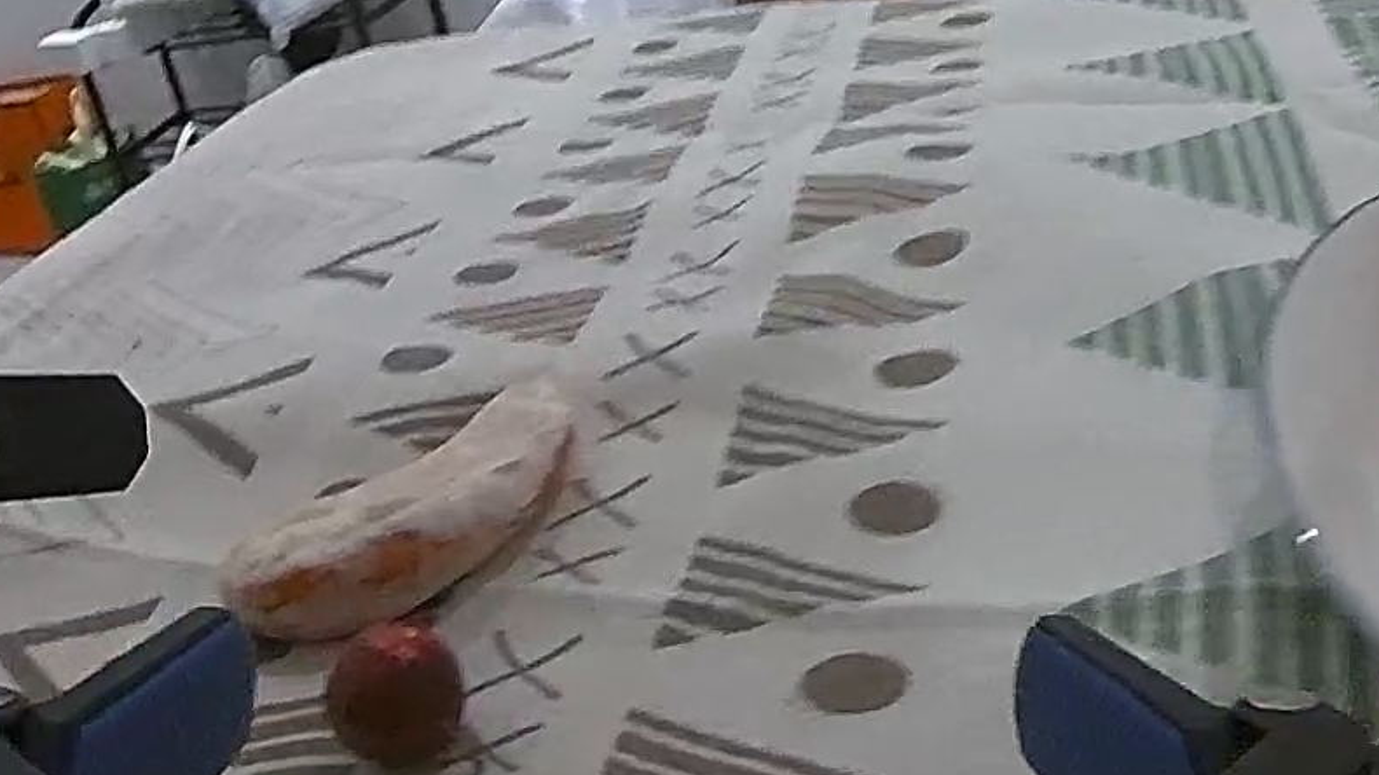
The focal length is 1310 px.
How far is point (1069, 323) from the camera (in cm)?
29.0
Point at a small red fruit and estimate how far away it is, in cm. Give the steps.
Location: (395, 693)
Opposite edges: (323, 695), (466, 695)
Apparent span = 466 - 323 = 143 px
Physical span: about 2.5 cm
Distance from the camera = focal length * physical span / apparent span = 1310 * 2.5 / 143 = 22.9 cm
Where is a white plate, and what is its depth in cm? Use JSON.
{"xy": [1364, 278], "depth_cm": 23.0}
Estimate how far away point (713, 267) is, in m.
0.344
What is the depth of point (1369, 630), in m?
0.152
